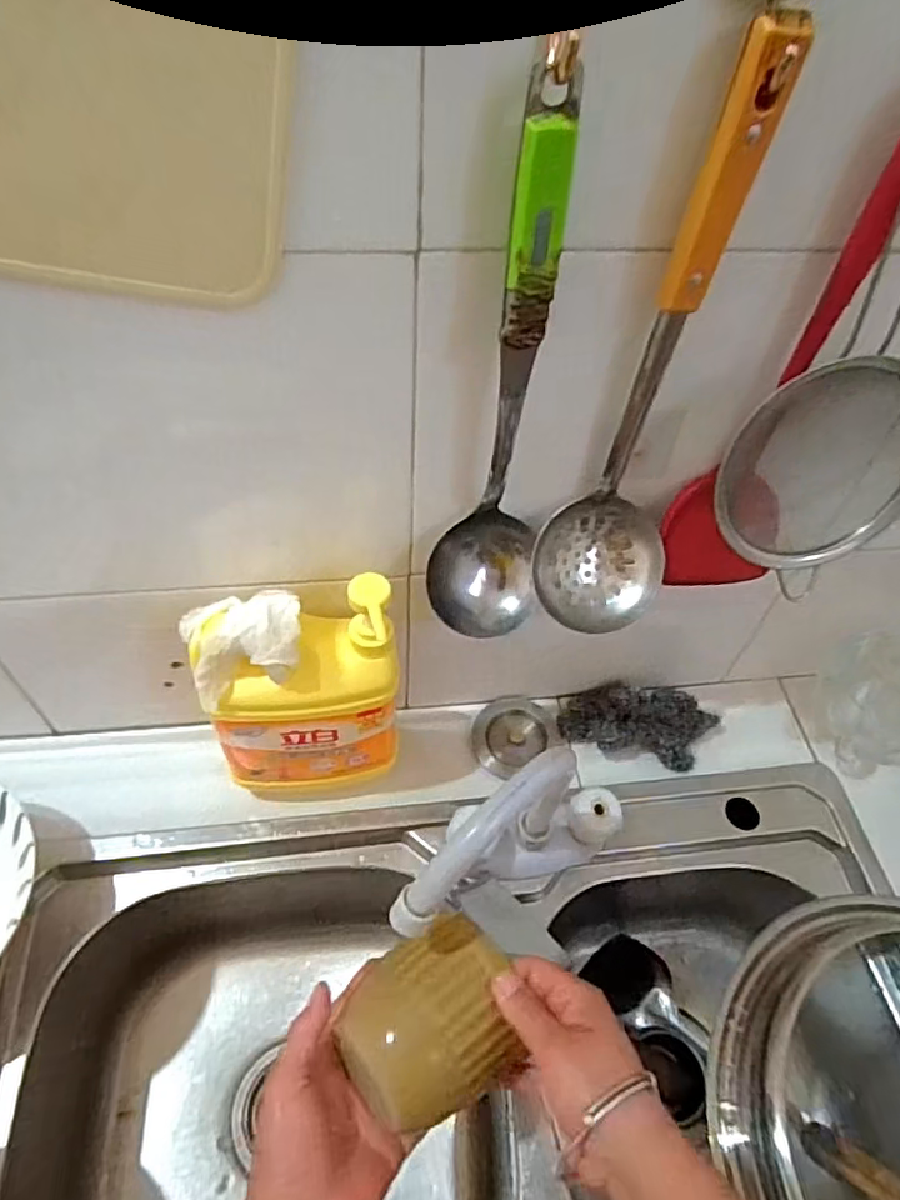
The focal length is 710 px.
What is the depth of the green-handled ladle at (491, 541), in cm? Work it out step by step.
Edges: (547, 37), (491, 639)
True size ≈ 34.6 cm
Size in the image = √((547 − 491)² + (639 − 37)²) = 605 px
Distance = focal length × true size ÷ size in the image = 710 × 34.6 ÷ 605 = 40.6 cm
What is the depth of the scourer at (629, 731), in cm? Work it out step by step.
Edges: (560, 700), (704, 737)
True size ≈ 14.5 cm
Size in the image = √((704 − 560)² + (737 − 700)²) = 149 px
Distance = focal length × true size ÷ size in the image = 710 × 14.5 ÷ 149 = 69.1 cm
